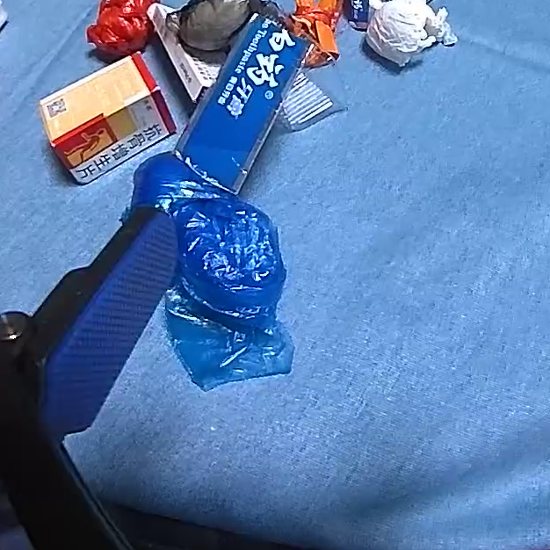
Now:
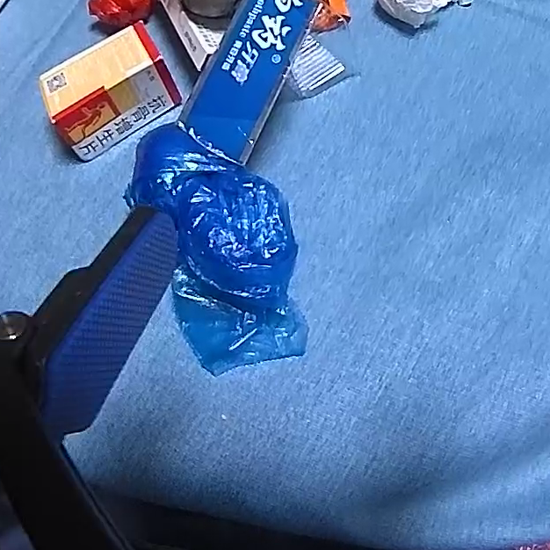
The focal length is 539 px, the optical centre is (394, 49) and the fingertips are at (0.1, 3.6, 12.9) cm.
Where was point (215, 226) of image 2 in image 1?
[209, 249]
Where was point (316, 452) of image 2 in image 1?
[300, 463]
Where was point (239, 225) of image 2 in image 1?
[231, 249]
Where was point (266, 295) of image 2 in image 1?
[256, 316]
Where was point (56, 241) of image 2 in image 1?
[52, 258]
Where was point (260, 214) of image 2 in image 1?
[251, 240]
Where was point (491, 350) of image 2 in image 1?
[466, 371]
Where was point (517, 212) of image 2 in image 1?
[493, 242]
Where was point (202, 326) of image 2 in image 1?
[193, 343]
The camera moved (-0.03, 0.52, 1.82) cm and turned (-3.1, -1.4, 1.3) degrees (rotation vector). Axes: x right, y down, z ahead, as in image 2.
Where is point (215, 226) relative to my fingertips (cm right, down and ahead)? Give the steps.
Match in image 1: (209, 249)
Lens distortion: too large to triangulate
Depth ≈ 22.5 cm
Right of the camera ≈ -8.1 cm
Down from the camera ≈ 8.0 cm
From the fingertips = (right, down, depth) - fingertips = (-8.1, 8.0, 22.5) - (0.1, 3.6, 12.9) = (-8.2, 4.4, 9.6) cm
Is that point where the fingertips would close? no
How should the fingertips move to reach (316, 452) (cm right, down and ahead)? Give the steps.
Match in image 1: (300, 463)
Lens distortion: too large to triangulate
Depth ≈ 19.5 cm
Right of the camera ≈ -3.6 cm
Down from the camera ≈ 18.5 cm
From the fingertips = (right, down, depth) - fingertips = (-3.6, 18.5, 19.5) - (0.1, 3.6, 12.9) = (-3.7, 14.9, 6.6) cm
Is that point where the fingertips would close? no
